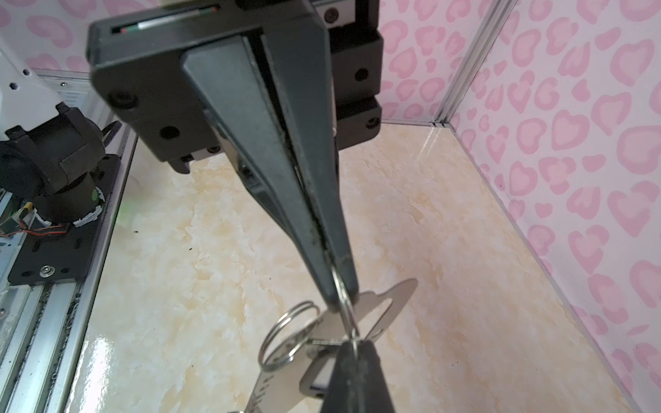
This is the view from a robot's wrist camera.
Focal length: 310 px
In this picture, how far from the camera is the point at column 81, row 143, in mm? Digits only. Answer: 368
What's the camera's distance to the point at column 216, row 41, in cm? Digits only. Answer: 9.6
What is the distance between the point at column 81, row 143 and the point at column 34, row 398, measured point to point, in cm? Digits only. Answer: 24.4
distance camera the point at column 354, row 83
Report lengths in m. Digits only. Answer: 0.135
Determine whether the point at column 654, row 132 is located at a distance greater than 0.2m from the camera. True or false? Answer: True
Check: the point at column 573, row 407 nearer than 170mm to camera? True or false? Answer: False
